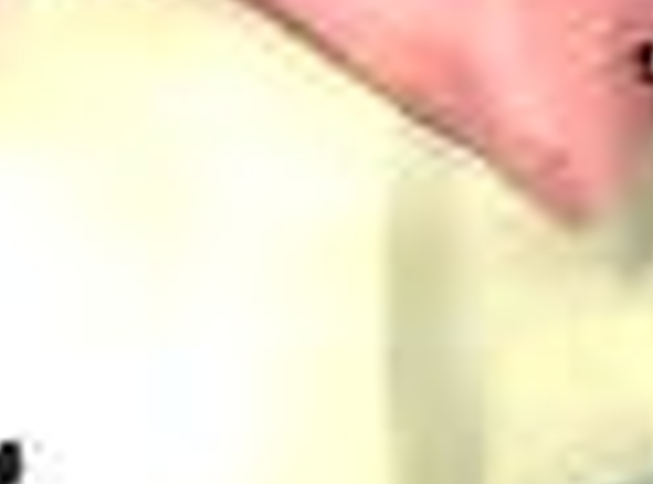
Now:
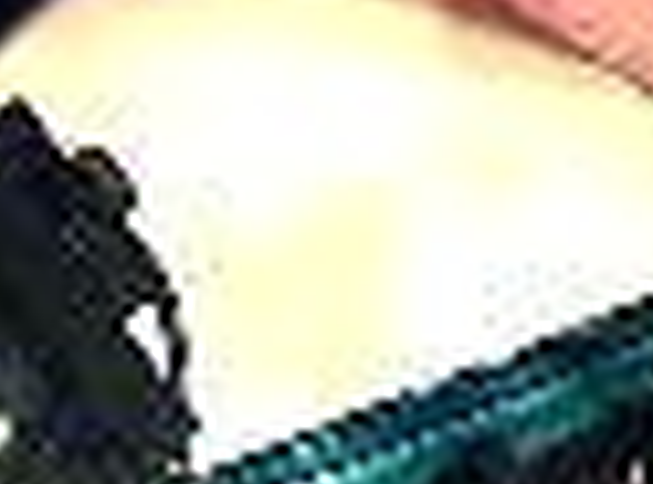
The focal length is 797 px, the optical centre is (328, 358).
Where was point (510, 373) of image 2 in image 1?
out of view
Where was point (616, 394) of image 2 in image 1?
out of view
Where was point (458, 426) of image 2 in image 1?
out of view
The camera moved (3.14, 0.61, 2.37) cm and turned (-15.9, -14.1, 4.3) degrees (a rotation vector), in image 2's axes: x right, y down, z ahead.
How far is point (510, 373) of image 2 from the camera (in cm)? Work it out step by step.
Same point in image 1: out of view, so can't triangulate
Estimated depth ≈ 42.4 cm
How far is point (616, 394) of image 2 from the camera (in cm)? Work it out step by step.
Same point in image 1: out of view, so can't triangulate
Estimated depth ≈ 46.7 cm
